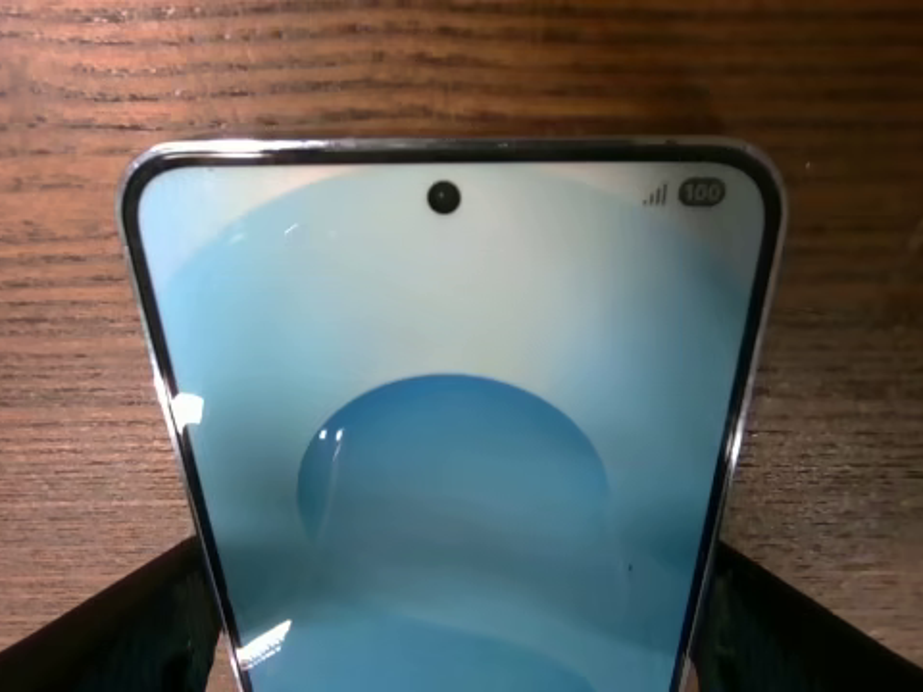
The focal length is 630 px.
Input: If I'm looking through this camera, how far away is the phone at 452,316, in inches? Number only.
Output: 2.9
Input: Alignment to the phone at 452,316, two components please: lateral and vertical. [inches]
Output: left by 0.0; up by 1.7
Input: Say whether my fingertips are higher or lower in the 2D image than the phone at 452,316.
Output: lower
